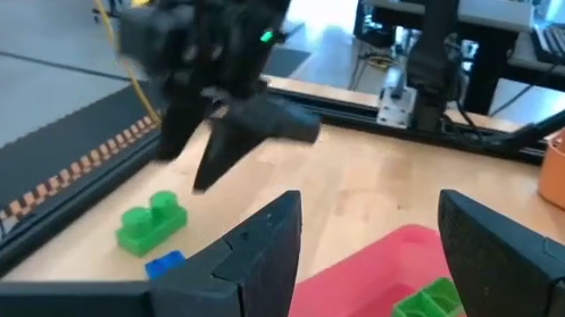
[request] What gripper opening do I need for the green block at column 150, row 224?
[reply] 43 mm
